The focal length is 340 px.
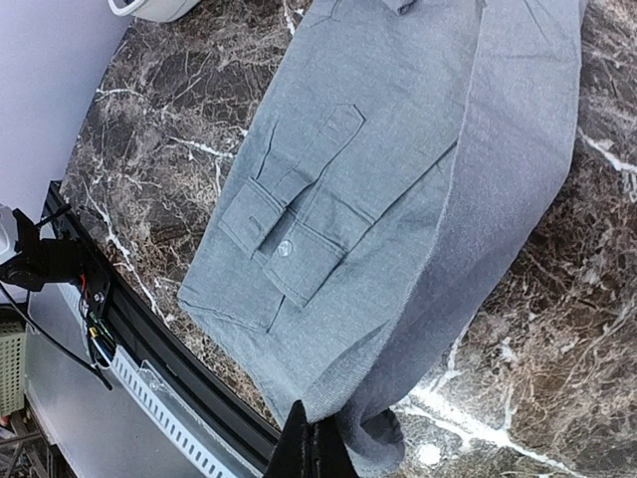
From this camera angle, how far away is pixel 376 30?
9.75 inches

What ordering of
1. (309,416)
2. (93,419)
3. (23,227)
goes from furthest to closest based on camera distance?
1. (93,419)
2. (23,227)
3. (309,416)

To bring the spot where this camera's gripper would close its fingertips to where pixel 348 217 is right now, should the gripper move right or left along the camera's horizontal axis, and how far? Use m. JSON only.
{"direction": "right", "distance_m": 0.029}

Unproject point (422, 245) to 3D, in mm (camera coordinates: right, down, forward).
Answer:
(77, 4, 223)

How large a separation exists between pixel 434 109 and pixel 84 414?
633 millimetres

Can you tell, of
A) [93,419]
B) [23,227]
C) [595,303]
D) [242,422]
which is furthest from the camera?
[93,419]

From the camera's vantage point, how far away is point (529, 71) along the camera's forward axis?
0.596ft

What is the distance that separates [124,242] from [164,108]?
6.73 inches

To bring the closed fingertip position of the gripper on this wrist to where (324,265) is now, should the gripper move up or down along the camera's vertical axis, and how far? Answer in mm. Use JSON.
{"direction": "up", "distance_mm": 33}

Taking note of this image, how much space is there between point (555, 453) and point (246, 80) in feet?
1.400

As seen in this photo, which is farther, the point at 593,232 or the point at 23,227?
the point at 23,227

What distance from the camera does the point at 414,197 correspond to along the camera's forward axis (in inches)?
9.06

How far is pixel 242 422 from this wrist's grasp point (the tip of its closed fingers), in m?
0.240

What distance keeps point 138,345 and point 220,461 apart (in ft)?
0.544

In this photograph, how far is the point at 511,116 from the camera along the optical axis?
184mm

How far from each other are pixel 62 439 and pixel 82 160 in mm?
543

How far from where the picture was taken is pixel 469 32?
210 millimetres

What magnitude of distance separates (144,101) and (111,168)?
0.336 ft

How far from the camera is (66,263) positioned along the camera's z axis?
1.247ft

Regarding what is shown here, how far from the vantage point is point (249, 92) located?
308mm

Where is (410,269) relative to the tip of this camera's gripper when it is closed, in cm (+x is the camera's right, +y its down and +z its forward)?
(6.8, -3.2, 13.1)

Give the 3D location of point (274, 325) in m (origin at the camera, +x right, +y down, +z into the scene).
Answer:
(-0.029, 0.070, 0.272)

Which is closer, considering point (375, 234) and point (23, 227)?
point (375, 234)

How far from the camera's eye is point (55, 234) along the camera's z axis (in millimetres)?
469

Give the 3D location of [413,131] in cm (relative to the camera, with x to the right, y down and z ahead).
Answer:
(7.6, -7.9, 23.3)

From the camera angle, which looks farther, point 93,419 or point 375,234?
point 93,419

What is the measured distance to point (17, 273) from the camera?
0.298 m
